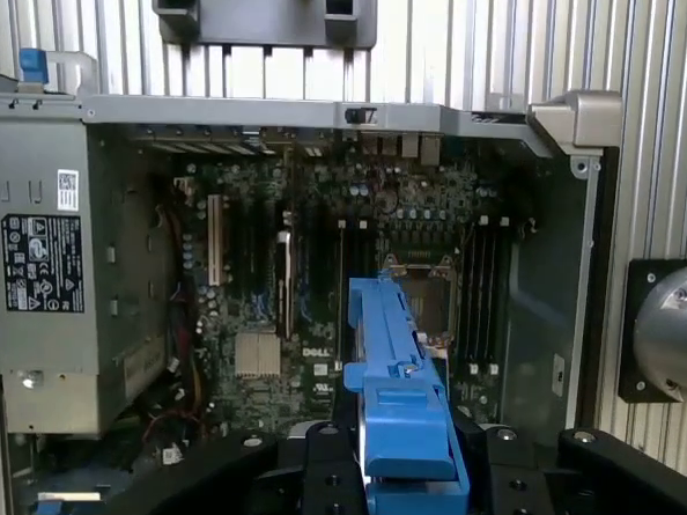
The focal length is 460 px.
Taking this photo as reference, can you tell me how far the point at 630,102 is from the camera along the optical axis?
457 mm

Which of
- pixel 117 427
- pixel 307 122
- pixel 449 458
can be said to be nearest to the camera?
pixel 449 458

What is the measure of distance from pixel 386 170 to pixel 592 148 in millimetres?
185

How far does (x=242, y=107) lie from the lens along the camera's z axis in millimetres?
287

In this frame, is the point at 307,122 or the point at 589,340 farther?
the point at 589,340

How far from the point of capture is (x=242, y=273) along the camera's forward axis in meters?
0.454

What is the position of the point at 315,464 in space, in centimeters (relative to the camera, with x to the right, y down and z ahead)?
(-0.6, 4.5, 9.9)

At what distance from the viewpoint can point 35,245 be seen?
0.300m

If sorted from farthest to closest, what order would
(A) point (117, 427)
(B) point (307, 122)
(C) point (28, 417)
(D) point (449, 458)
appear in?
(A) point (117, 427)
(C) point (28, 417)
(B) point (307, 122)
(D) point (449, 458)

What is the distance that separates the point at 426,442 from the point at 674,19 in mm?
542

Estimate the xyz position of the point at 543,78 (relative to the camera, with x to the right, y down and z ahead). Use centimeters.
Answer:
(19.9, -17.9, 45.1)

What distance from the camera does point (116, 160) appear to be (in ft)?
1.077

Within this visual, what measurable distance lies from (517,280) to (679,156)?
221mm

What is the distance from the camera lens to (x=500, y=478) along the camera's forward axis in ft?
0.299

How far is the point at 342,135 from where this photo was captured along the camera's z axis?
0.323 metres

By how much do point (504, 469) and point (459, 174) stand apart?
380mm

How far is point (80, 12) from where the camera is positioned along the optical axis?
43.3cm

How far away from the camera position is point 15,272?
0.302 metres

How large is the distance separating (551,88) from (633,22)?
105 millimetres

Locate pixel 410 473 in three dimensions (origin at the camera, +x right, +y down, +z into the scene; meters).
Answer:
(0.015, 0.050, 0.105)

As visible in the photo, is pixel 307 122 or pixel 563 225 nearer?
pixel 307 122

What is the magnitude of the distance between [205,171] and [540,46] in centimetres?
35.1

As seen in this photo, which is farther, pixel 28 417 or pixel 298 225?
pixel 298 225
